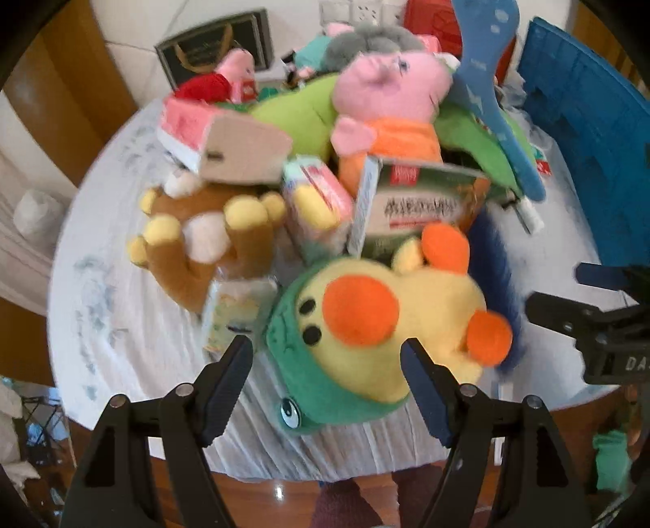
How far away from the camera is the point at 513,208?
27.3 cm

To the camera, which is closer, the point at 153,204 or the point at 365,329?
the point at 365,329

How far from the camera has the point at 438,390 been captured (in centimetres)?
7.1

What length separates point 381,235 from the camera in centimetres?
18.5

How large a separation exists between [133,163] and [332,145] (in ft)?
1.390

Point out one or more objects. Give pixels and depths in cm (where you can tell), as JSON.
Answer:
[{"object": "round white table", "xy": [121, 317], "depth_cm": 23.5}, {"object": "yellow duck plush", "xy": [390, 321], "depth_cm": 13.7}, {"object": "blue shoehorn", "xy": [492, 92], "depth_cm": 14.7}, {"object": "brown plush", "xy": [203, 239], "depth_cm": 17.1}, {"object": "black box", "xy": [220, 48]}, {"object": "pink tissue pack", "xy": [191, 126], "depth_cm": 13.8}]

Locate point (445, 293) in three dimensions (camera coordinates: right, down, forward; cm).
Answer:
(8.5, 1.3, 16.1)

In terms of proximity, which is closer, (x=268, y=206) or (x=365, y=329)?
(x=365, y=329)

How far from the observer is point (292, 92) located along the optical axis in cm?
23.0

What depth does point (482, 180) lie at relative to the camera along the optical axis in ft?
0.620

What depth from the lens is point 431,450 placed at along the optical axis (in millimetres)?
178

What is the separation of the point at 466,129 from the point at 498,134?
0.127ft

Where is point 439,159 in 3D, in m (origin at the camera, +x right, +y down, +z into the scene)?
(0.109, -0.110, 0.201)

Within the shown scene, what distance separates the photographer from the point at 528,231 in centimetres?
25.9

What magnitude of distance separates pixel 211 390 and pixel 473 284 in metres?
0.188

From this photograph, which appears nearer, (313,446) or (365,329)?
(365,329)

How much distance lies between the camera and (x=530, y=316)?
4.36 inches

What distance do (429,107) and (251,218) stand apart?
18.2cm
